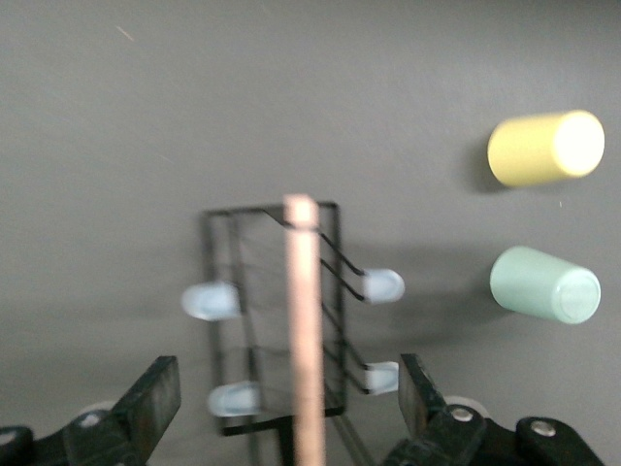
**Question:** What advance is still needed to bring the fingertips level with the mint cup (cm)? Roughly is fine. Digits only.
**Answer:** 22

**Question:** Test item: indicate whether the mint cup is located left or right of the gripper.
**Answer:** right

